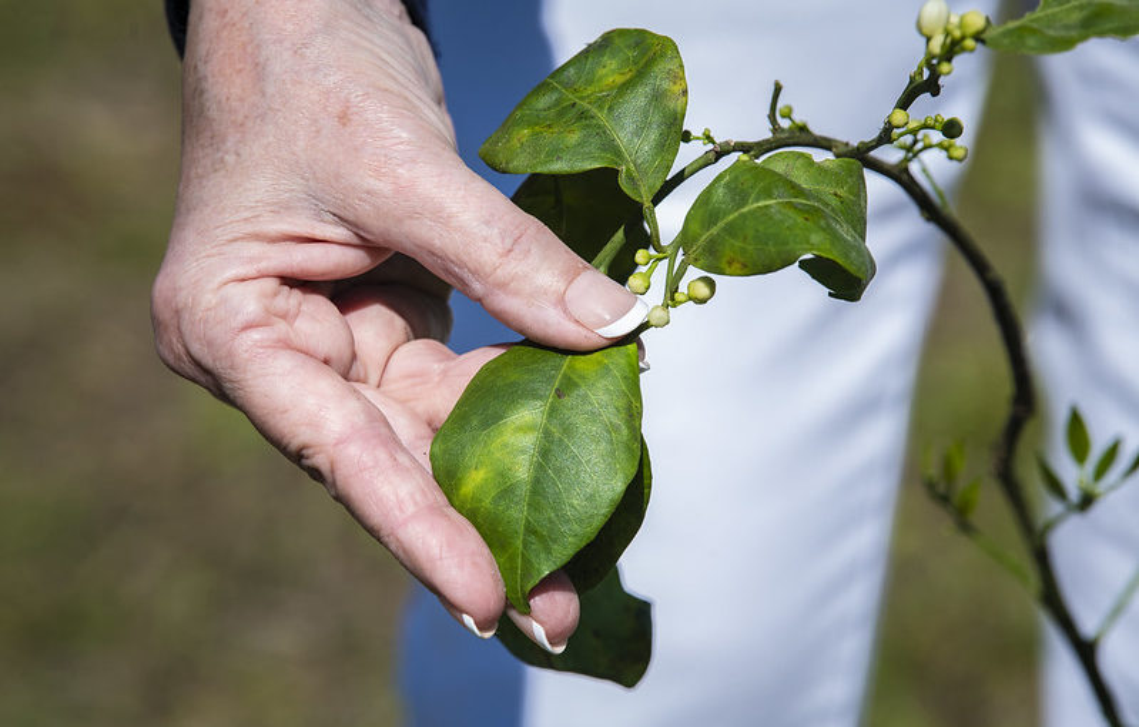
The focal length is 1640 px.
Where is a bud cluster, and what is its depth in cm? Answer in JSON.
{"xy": [677, 297], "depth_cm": 36.4}
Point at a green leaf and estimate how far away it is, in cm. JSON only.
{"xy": [542, 455], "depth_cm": 36.0}
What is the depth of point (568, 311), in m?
0.373
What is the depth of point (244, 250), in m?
0.434
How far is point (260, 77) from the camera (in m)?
0.436
